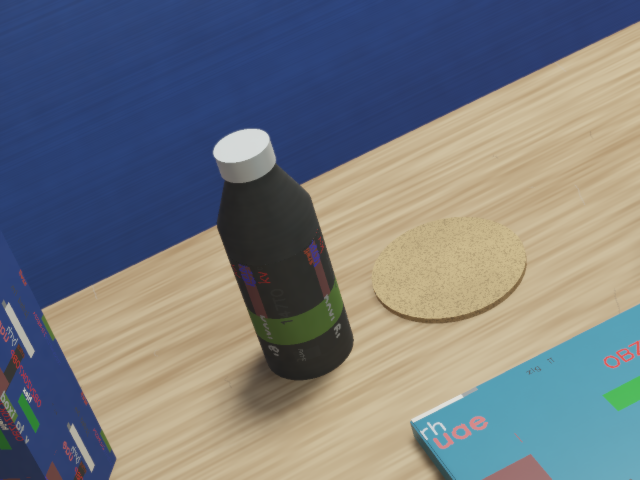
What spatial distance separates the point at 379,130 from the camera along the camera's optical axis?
1.105 m

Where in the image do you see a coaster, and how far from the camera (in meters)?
(449, 270), 0.730 meters

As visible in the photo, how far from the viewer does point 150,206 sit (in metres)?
1.040

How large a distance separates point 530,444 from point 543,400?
0.030 metres

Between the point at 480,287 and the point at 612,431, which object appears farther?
the point at 480,287

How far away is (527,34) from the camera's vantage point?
1.125 metres

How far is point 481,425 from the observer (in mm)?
615

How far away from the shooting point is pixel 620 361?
2.055 ft

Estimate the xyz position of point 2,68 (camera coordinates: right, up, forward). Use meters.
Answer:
(-0.243, 0.131, 0.926)

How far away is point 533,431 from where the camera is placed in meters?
0.603

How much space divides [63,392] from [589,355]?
275mm

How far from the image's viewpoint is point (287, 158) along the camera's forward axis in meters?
1.076

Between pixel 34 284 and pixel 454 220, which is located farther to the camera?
pixel 34 284

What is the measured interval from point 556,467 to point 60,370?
25.5cm

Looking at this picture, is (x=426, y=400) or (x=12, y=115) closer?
(x=426, y=400)

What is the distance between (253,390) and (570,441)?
19.1 centimetres

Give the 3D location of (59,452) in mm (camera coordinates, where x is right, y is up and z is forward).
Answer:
(-133, -108, 616)

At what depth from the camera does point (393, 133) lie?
1113 millimetres
